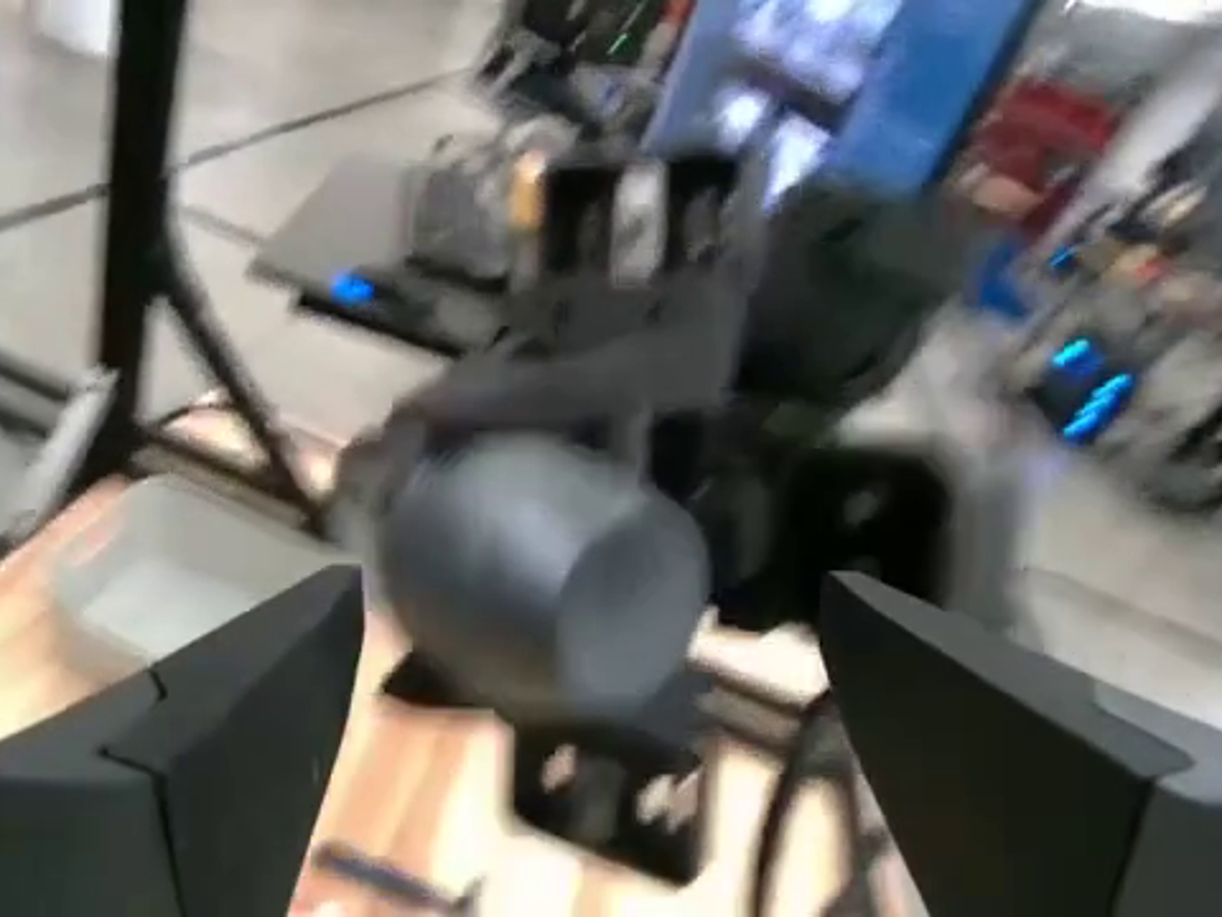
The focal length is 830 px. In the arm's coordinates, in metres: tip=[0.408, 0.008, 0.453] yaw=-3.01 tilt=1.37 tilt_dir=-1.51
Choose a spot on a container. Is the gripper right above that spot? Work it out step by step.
Container: pixel (540, 599)
Going straight down, the gripper lands at: (568, 649)
Error right in the image ≈ -0.004 m
Error up in the image ≈ 0.006 m
Image right, in the arm's axes = (cos(yaw), sin(yaw)) = (cos(-3.01), sin(-3.01)) = (-0.991, -0.131)
Image up, in the arm's axes = (-sin(yaw), cos(yaw)) = (0.131, -0.991)
Move = error right × image right + error up × image up = -0.004 × (-0.991, -0.131) + 0.006 × (0.131, -0.991) = (0.005, -0.005) m
Target = tip + move = (0.408, 0.008) + (0.005, -0.005) = (0.413, 0.003) m
Length of the move = √(0.005² + (-0.005)²) = 0.007 m
Lined up (within 0.02 m)? 0.007 < 0.02, so yes
